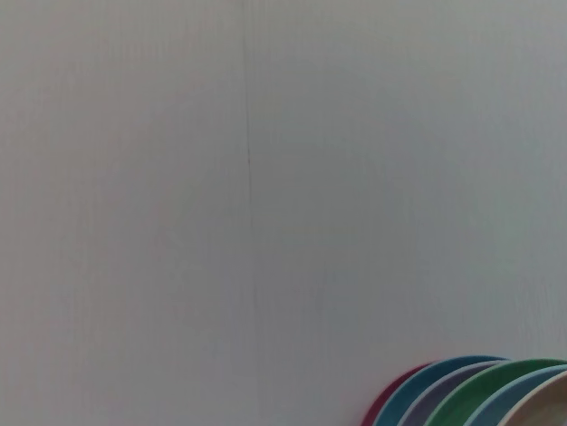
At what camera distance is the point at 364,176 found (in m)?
0.411

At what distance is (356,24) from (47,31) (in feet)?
0.729

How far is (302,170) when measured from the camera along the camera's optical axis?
40.4cm

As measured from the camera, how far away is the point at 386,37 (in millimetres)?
424

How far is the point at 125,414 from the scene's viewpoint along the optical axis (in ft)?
1.215

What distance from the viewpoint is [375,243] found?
408 millimetres

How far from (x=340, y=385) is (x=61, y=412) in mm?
189

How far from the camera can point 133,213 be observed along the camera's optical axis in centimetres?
38.3

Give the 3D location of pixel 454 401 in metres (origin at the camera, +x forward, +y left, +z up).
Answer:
(0.332, -0.101, -0.112)

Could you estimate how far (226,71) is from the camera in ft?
1.317

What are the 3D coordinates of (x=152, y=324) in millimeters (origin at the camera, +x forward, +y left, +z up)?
(379, 90, -76)

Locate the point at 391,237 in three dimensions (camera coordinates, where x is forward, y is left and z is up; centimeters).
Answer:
(41.0, -8.0, -1.9)

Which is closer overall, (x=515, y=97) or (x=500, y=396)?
(x=500, y=396)

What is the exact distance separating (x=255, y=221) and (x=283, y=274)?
0.140ft

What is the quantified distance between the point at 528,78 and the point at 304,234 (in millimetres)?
217

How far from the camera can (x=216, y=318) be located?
385 millimetres

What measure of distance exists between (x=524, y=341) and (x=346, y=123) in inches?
8.32

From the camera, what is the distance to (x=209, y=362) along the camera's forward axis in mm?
382

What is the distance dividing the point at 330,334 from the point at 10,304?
218mm
